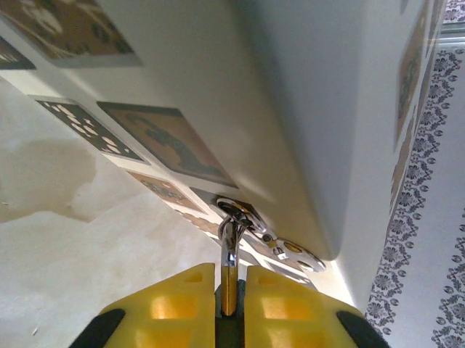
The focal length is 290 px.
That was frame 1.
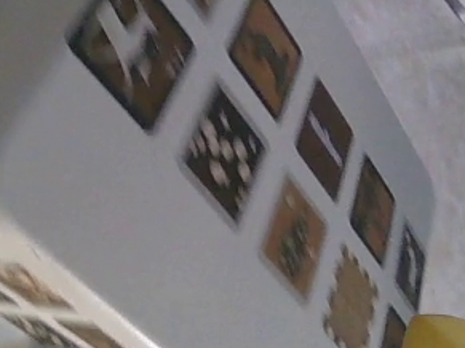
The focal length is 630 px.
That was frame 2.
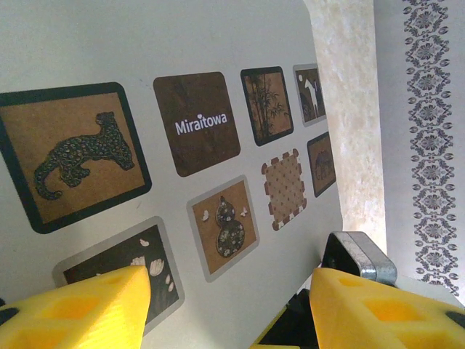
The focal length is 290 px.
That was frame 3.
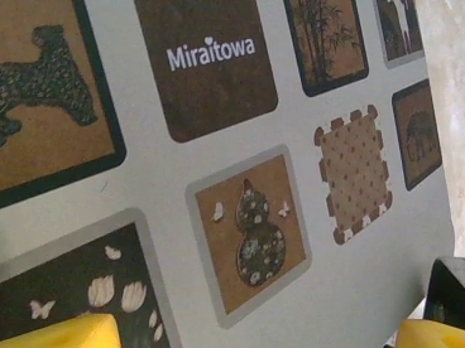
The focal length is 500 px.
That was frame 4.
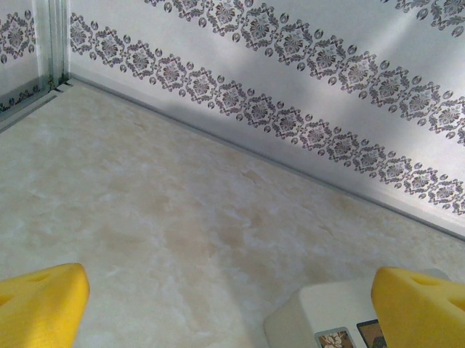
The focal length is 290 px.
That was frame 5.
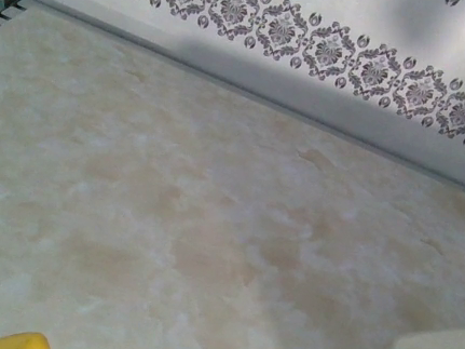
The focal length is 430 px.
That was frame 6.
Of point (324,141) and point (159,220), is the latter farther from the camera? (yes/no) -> no
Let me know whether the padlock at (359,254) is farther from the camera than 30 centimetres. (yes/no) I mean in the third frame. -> no
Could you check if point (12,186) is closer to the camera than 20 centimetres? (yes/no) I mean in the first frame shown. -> yes
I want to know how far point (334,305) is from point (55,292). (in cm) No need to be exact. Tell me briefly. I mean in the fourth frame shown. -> The straight-line distance between point (334,305) and point (55,292) is 9 centimetres.
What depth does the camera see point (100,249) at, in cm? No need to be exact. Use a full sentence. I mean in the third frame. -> The distance from the camera to point (100,249) comes out to 9 centimetres.
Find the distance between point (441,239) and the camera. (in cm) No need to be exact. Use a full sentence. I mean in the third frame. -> The distance from the camera to point (441,239) comes out to 57 centimetres.
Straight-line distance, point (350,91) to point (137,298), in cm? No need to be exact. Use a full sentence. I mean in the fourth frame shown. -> Measured point to point, point (350,91) and point (137,298) are 10 centimetres apart.
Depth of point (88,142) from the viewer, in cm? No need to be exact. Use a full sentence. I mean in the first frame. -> Relative to the camera, point (88,142) sits at a depth of 10 centimetres.
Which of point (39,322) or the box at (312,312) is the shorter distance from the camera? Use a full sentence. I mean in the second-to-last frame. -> Of point (39,322) and the box at (312,312), the shallower in depth is point (39,322).
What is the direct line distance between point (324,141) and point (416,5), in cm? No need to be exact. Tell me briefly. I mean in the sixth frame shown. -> Straight-line distance, point (324,141) to point (416,5): 17 centimetres.
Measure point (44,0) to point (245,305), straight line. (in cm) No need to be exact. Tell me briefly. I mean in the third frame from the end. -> The 3D distance between point (44,0) and point (245,305) comes to 9 centimetres.
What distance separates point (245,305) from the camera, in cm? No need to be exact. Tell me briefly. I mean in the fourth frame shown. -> Point (245,305) has a depth from the camera of 13 centimetres.
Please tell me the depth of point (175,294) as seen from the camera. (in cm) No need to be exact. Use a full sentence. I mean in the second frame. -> The estimated depth of point (175,294) from the camera is 19 centimetres.
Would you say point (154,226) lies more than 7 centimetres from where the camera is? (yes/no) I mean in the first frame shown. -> yes
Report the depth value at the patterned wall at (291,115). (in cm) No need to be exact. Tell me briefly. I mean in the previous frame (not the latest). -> The depth at the patterned wall at (291,115) is 54 centimetres.
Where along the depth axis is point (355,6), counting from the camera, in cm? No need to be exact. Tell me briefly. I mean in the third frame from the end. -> Point (355,6) has a depth from the camera of 17 centimetres.
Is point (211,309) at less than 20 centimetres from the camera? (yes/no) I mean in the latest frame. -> no
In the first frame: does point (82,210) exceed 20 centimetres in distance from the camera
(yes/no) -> no
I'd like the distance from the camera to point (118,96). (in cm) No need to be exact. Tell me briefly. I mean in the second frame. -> In camera coordinates, point (118,96) has a depth of 17 centimetres.
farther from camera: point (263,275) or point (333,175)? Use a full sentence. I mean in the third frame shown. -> As for point (263,275) and point (333,175), the farther away is point (333,175).
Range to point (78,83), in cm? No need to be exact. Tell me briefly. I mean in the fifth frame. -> Point (78,83) sits 55 centimetres from the camera.
